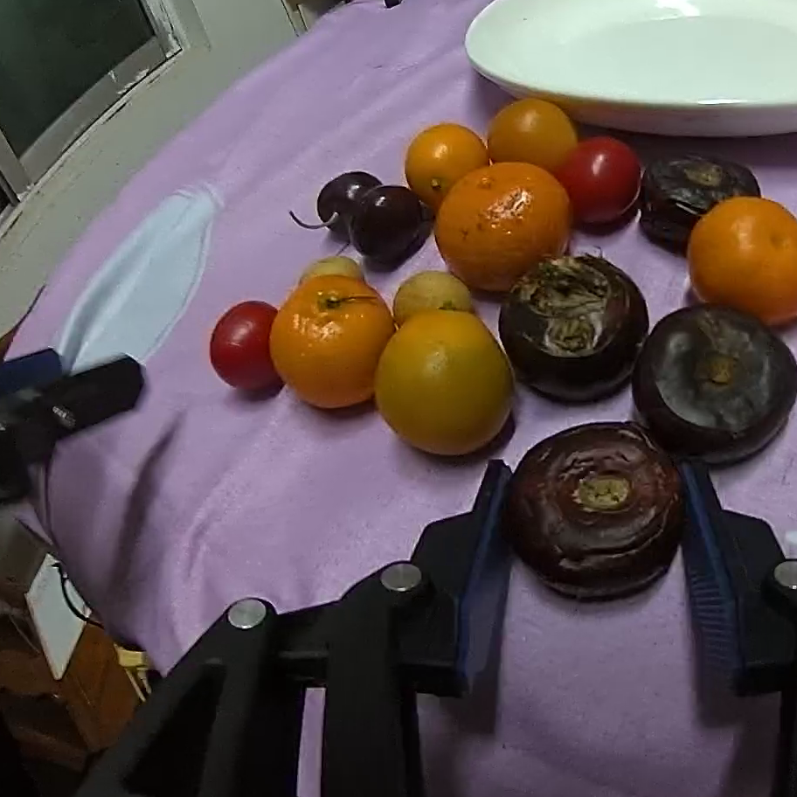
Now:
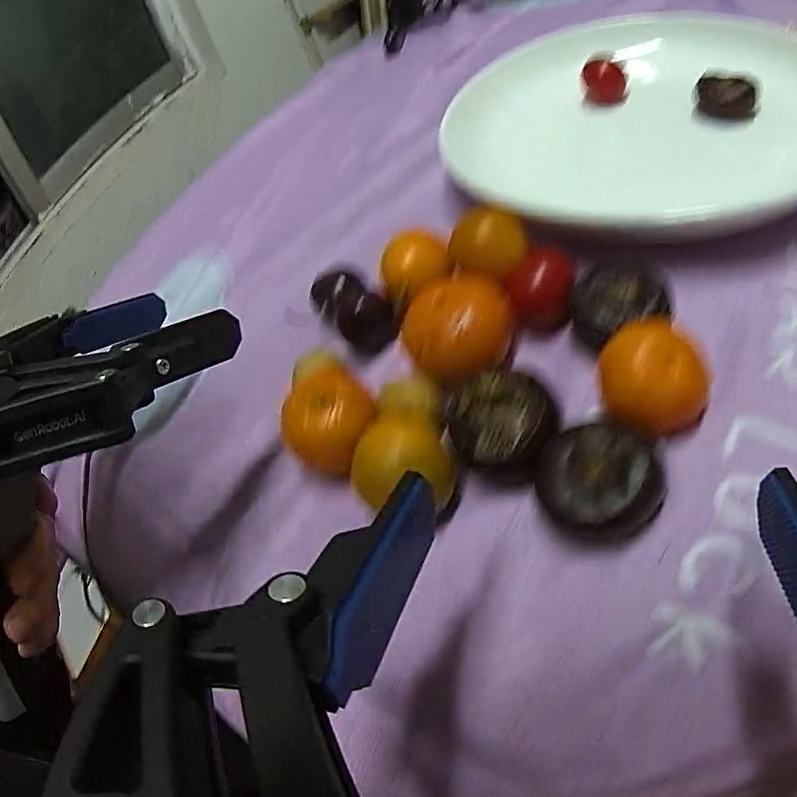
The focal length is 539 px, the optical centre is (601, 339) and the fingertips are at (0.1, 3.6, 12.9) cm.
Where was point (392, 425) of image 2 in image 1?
[427, 327]
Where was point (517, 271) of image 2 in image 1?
[570, 161]
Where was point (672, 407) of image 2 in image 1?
[785, 293]
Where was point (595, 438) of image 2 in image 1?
[721, 324]
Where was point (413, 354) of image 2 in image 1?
[451, 248]
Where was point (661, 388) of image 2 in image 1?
[774, 269]
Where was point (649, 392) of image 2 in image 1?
[759, 273]
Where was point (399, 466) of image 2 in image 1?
[445, 374]
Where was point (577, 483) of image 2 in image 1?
[702, 382]
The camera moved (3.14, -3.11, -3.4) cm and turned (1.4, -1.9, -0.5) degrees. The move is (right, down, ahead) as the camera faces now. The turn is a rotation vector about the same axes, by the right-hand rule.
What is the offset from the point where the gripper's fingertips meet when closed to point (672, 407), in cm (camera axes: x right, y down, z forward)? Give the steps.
Same point in image 1: (785, 293)
Lens distortion: small
Corrected for the turn = (785, 293) rotated by (-1.4, 1.9, 0.5) degrees = (805, 307)
Shift in x = 805 - 672 = 133 px
Pixels from centre = 805 - 601 = 204 px
Depth = (focal length · move right - pixels from centre · move ahead) / shift = (539 · 3.14 - 204 · (-3.4)) / 133 = (1692.46 - (-693.6)) / 133 = 2386.06 / 133 = 17.9 cm
Right of the camera = (x - centre x) · depth / focal length = (672 - 601) · 17.9 / 539 = 2.4 cm
Down from the camera = (y - centre y) · depth / focal length = (407 - 339) · 17.9 / 539 = 2.3 cm
Offset = (right, down, depth) - fingertips = (2.4, 2.3, 17.9) - (0.1, 3.6, 12.9) = (2.3, -1.3, 5.0) cm
Between the fingers? no
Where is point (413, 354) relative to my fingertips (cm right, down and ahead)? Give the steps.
Same point in image 1: (451, 248)
Lens distortion: small
Corrected for the turn = (451, 248) rotated by (-1.4, 1.9, 0.5) degrees = (471, 261)
Shift in y = 261 - 354 = -93 px
Pixels from centre = 261 - 339 = -78 px
Depth = (focal length · move down - pixels from centre · move ahead) / shift = (539 · (-3.11) - (-78) · (-3.4)) / (-93) = (-1676.29 - 265.2) / (-93) = -1941.49 / (-93) = 20.9 cm
Right of the camera ≈ -7.6 cm
Down from the camera ≈ 0.6 cm
Offset = (right, down, depth) - fingertips = (-7.6, 0.6, 20.9) - (0.1, 3.6, 12.9) = (-7.7, -3.0, 8.0) cm
Between the fingers? no
